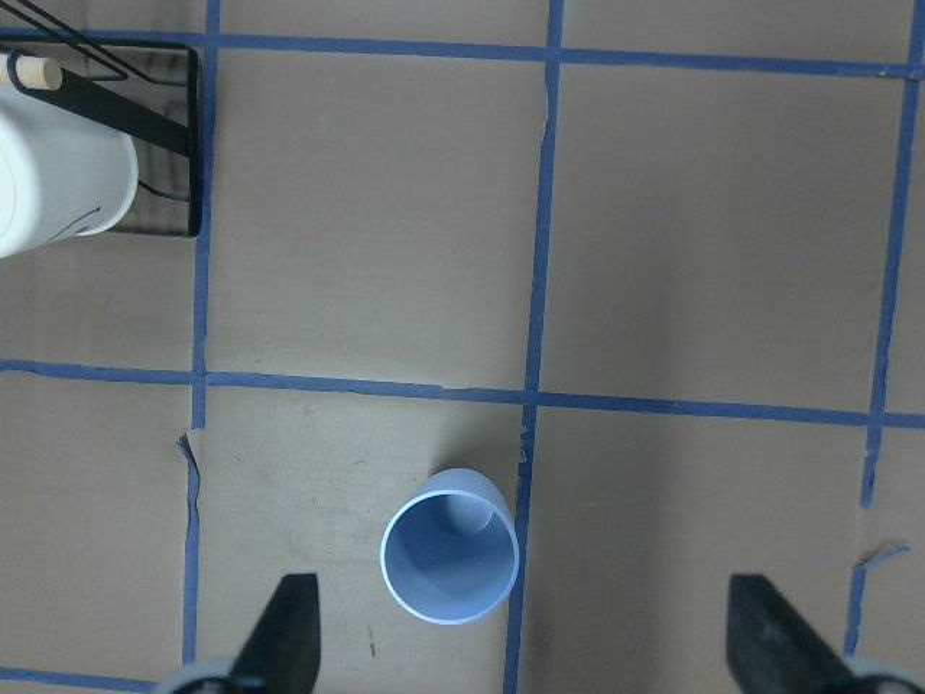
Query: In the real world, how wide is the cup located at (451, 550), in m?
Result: 0.083 m
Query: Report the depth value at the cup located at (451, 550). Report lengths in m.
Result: 0.469 m
